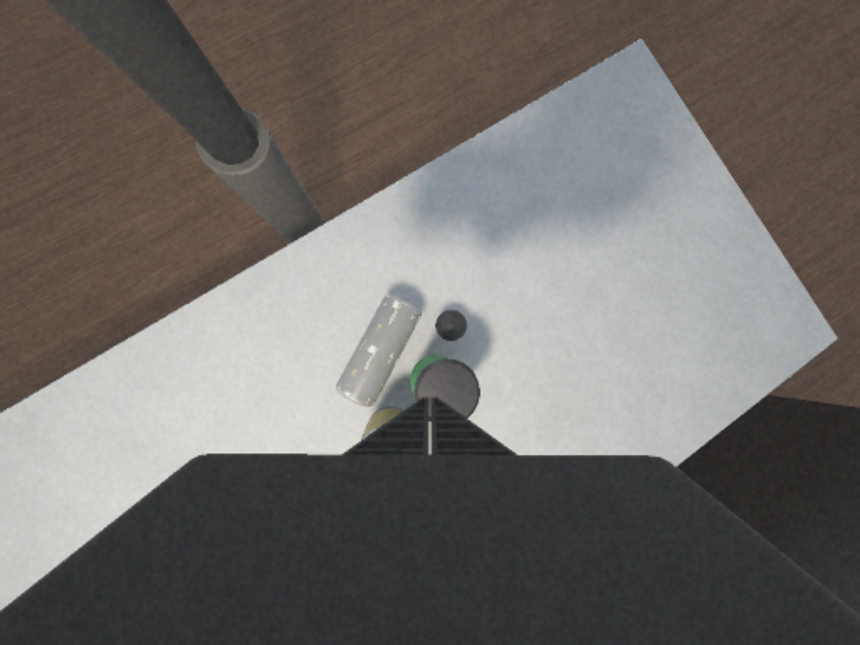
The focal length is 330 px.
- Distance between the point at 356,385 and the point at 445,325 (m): 0.128 m
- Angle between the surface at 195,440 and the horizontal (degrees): 0 deg
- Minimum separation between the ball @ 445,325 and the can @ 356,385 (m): 0.020 m
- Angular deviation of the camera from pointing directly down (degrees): 7 deg
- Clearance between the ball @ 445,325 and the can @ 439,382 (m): 0.021 m
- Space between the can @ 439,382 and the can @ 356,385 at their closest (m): 0.023 m
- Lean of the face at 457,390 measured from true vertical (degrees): 90 deg
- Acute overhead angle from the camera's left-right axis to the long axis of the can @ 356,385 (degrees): 62 deg
